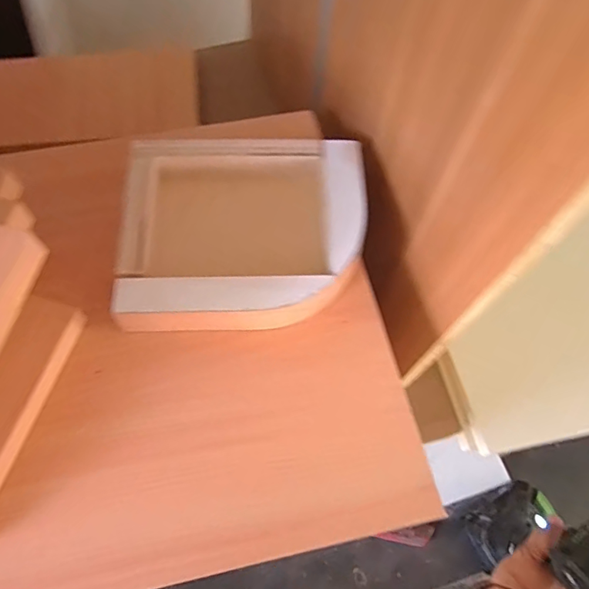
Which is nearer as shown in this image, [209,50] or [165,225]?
[165,225]

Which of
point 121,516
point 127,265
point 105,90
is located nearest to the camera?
point 121,516

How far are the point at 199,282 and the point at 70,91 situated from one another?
19.03 inches

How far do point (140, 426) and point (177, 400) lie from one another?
0.03 metres

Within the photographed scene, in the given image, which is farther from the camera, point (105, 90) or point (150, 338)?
point (105, 90)

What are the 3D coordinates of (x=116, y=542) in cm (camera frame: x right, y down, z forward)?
(-10.8, 15.1, 26.5)

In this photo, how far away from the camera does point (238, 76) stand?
2.250 ft

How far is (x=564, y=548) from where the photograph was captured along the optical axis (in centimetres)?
44.0

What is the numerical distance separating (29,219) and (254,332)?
0.517ft

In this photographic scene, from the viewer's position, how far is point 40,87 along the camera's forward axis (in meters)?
0.62

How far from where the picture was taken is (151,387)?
306 mm

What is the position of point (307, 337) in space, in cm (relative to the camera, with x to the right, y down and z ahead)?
(0.9, 3.2, 32.5)

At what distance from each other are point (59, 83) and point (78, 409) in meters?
0.52

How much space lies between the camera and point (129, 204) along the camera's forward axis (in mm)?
335

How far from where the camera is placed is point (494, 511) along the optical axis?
59.4 cm

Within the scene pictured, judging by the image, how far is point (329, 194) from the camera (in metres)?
0.35

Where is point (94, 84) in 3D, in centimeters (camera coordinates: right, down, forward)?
(-28.1, -29.1, 64.7)

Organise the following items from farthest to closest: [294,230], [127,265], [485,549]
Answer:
[485,549]
[294,230]
[127,265]

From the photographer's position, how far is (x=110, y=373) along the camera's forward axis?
0.31 m

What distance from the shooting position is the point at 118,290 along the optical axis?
30.2 centimetres

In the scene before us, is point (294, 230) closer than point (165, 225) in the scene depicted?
No

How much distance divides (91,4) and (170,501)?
90.1 cm

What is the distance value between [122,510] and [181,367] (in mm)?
97
